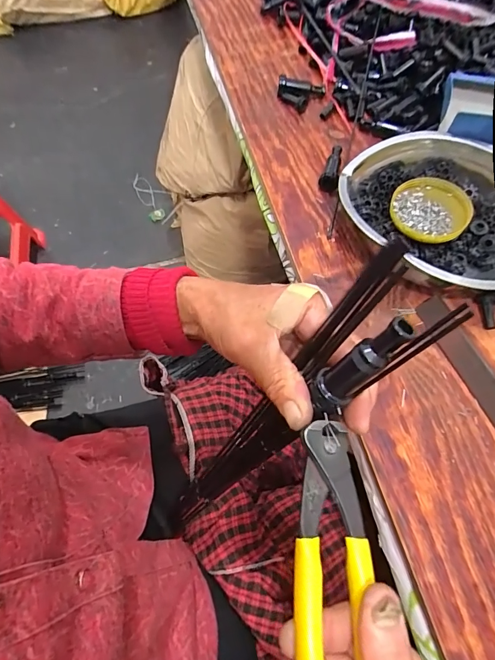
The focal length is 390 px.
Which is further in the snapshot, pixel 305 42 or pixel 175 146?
pixel 175 146

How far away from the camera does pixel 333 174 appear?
18.84 inches

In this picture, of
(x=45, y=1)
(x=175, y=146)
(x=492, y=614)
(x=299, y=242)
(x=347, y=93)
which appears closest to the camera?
(x=492, y=614)

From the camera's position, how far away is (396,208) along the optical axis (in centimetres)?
44.2

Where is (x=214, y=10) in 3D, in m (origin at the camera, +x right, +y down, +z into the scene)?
(-0.057, -0.551, 0.671)

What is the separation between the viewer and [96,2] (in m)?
2.131

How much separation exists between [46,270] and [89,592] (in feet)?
0.759

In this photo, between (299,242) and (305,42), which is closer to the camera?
(299,242)

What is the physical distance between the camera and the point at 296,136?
535 mm

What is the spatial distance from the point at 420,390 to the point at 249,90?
1.578 ft

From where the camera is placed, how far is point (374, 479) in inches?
13.87

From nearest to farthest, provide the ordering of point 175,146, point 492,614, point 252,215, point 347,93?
point 492,614
point 347,93
point 252,215
point 175,146

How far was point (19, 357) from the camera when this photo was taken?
320 millimetres

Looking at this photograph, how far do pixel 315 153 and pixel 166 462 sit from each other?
1.493 ft

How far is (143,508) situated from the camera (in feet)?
1.307

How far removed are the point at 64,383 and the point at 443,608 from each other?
1125mm

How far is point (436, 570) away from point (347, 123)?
1.756 ft

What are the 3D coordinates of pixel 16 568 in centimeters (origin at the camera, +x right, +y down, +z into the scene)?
(-11.1, 11.5, 18.8)

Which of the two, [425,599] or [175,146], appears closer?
[425,599]

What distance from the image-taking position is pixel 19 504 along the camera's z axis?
20.8 centimetres

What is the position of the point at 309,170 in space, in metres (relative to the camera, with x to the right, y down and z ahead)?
(0.081, -0.209, 0.510)

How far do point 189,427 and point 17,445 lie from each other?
28.9 cm

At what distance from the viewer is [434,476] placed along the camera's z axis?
35.0cm
